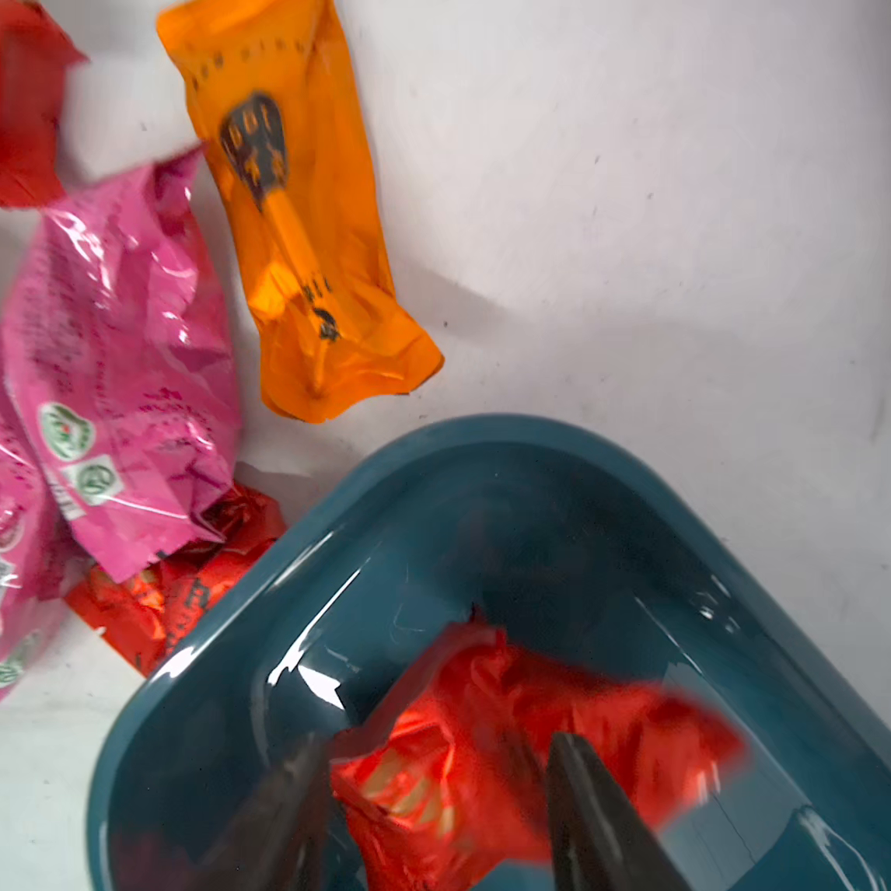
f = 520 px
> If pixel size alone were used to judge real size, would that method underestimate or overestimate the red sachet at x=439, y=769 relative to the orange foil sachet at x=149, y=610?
Overestimate
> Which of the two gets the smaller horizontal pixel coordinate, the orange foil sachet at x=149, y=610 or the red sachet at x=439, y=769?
The orange foil sachet
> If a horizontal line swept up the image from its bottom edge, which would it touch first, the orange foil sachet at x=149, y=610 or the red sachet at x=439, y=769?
The red sachet
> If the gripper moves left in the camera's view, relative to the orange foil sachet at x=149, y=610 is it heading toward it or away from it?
Toward it
